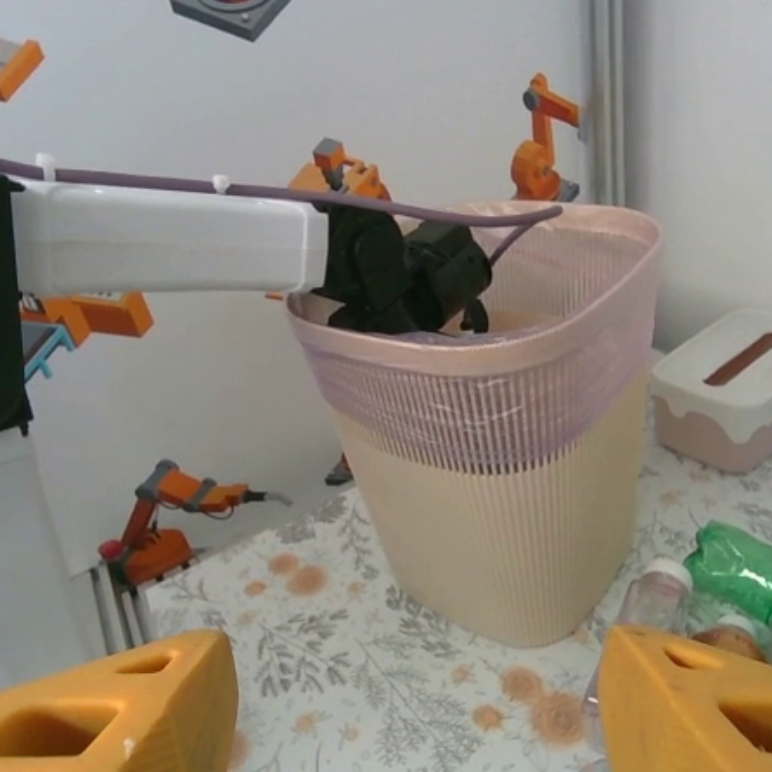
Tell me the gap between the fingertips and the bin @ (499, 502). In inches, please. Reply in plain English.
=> The gap between the jaw tips and the bin @ (499, 502) is about 15.2 in.
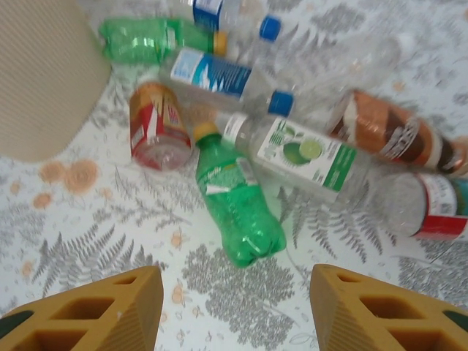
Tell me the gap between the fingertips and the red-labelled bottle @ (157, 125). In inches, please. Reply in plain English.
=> The gap between the jaw tips and the red-labelled bottle @ (157, 125) is about 9.3 in.
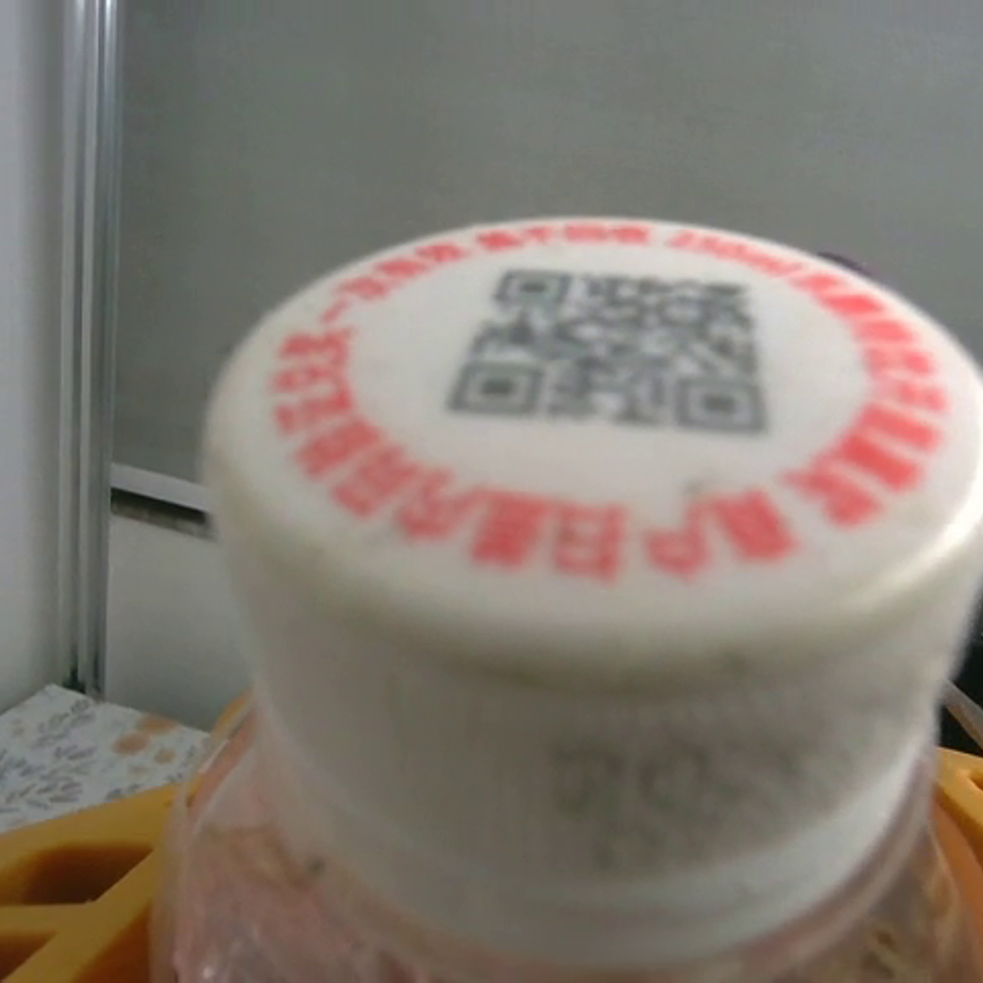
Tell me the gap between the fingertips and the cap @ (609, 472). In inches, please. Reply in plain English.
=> The gap between the jaw tips and the cap @ (609, 472) is about 2.1 in.
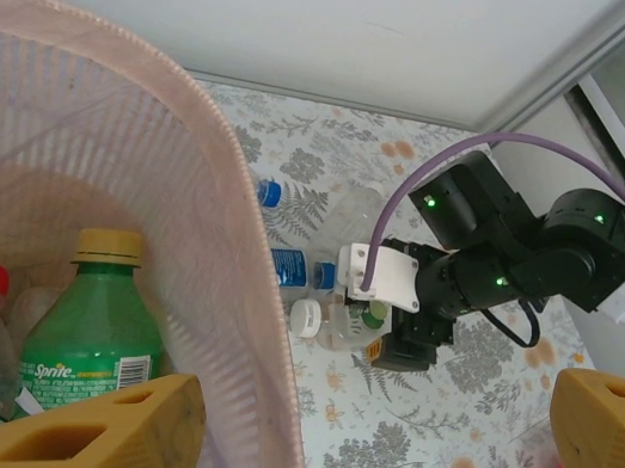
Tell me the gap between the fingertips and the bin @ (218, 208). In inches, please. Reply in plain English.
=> The gap between the jaw tips and the bin @ (218, 208) is about 5.3 in.
